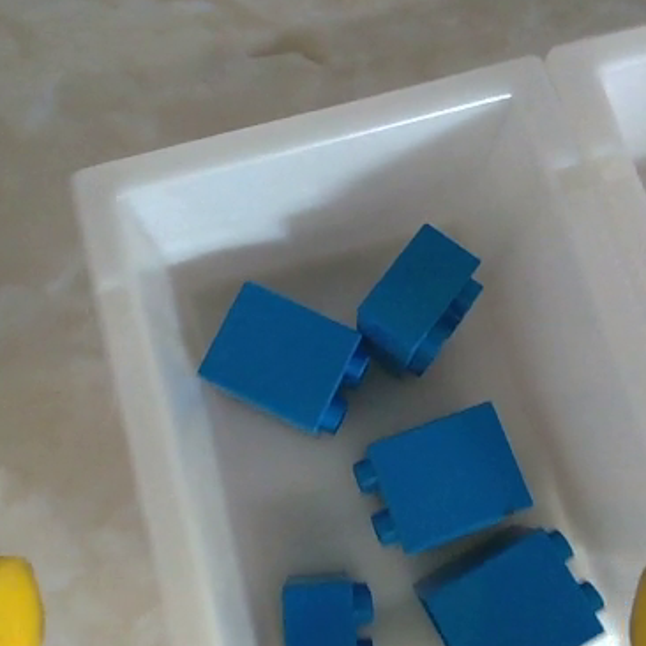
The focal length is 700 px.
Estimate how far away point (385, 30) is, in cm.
26.5
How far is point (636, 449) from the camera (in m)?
0.16
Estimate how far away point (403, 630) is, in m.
0.21
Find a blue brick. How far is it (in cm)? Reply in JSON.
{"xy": [509, 611], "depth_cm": 18.5}
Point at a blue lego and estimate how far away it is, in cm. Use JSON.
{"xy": [277, 355], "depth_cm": 20.1}
